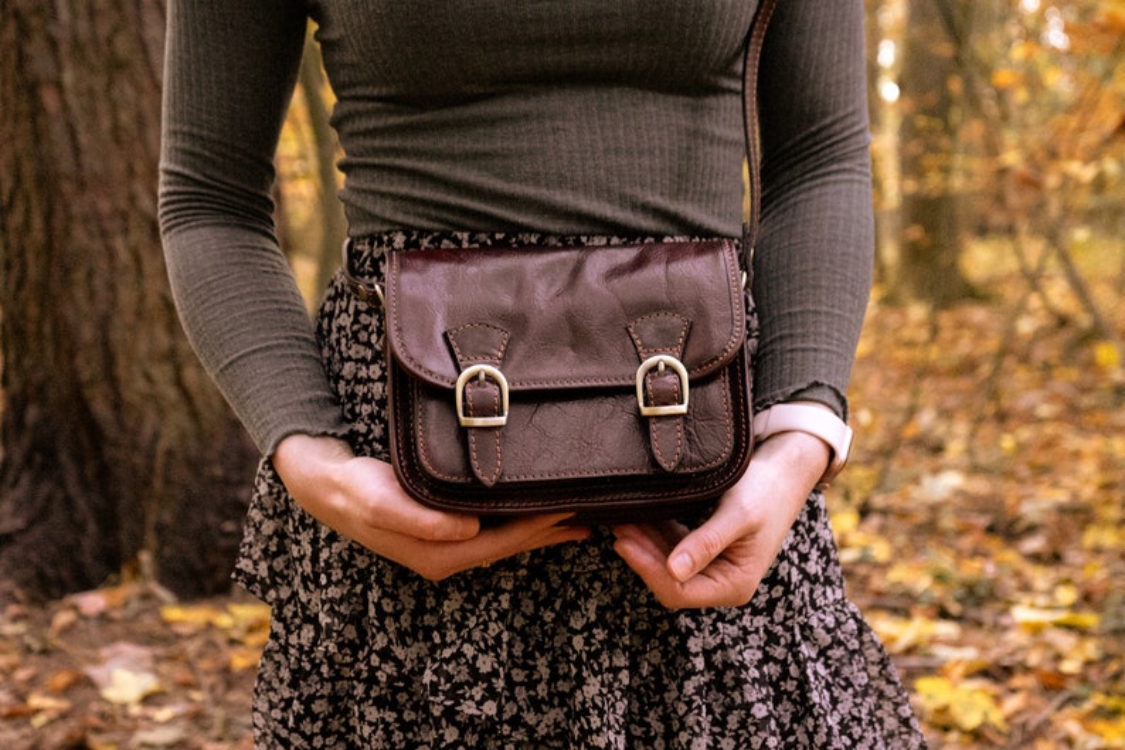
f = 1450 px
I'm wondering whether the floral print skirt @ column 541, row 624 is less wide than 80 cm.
yes
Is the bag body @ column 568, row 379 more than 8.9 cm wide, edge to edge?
yes
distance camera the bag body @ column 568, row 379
approximately 80.7 cm
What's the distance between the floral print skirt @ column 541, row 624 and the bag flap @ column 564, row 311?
approximately 19.9 cm
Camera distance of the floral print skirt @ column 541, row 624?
approximately 88.8 cm
